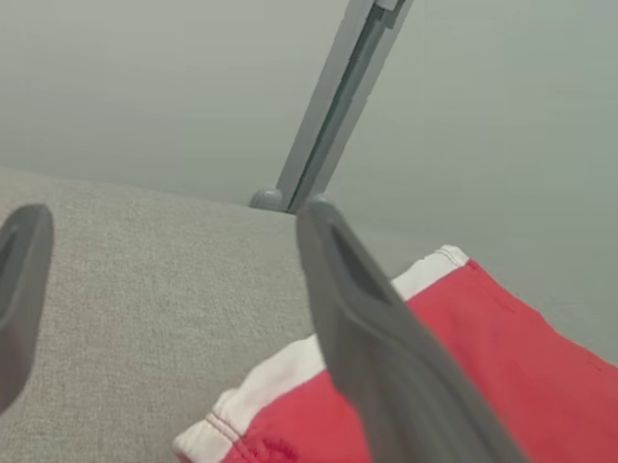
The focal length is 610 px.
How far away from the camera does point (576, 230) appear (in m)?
0.97

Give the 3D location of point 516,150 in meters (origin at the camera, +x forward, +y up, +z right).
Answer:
(0.861, 0.108, 0.266)

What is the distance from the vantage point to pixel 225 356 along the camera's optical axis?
0.31 metres

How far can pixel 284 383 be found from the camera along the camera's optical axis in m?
0.26

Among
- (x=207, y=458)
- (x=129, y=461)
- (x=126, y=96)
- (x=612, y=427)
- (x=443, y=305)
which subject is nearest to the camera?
(x=207, y=458)

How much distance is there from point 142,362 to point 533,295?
32.8 cm

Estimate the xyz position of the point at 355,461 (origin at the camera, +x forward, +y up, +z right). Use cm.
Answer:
(23.1, -8.1, 1.5)

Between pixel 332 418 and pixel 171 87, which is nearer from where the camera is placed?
pixel 332 418

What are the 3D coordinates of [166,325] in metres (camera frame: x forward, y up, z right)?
(0.310, -0.048, -0.072)

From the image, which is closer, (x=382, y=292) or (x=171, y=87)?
(x=382, y=292)

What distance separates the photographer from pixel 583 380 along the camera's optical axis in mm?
385

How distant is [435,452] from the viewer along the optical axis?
2.69 inches

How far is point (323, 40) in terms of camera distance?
693mm

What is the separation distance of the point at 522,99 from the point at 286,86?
306 mm

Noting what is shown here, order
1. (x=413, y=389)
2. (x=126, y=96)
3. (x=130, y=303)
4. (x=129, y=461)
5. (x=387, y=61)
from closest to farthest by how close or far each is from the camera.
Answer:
(x=413, y=389) → (x=129, y=461) → (x=130, y=303) → (x=126, y=96) → (x=387, y=61)

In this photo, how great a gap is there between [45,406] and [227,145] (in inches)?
20.49

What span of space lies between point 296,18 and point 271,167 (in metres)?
0.19

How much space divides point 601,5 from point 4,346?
0.84m

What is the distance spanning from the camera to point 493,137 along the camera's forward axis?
33.08 inches

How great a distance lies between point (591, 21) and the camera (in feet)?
2.55

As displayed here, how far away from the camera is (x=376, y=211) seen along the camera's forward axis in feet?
2.82

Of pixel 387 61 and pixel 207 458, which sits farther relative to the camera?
pixel 387 61

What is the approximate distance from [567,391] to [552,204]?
0.62 meters
